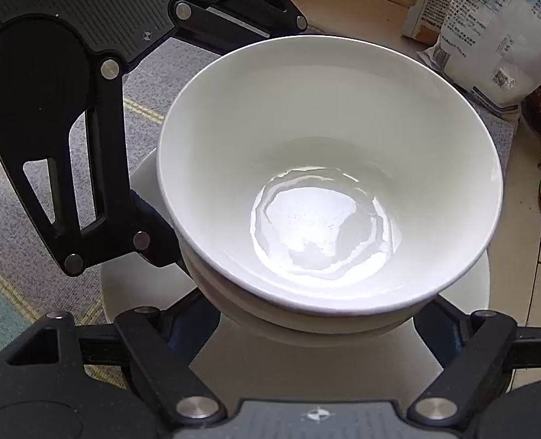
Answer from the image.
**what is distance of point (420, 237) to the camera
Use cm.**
12.7 centimetres.

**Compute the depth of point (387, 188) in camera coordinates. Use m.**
I'd estimate 0.147 metres.

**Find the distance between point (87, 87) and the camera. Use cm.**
Point (87, 87) sits about 12.2 centimetres away.

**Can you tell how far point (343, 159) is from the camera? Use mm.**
It's 156 millimetres away.

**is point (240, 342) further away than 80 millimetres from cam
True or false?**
True

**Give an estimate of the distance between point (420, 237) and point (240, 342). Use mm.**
About 96 millimetres.

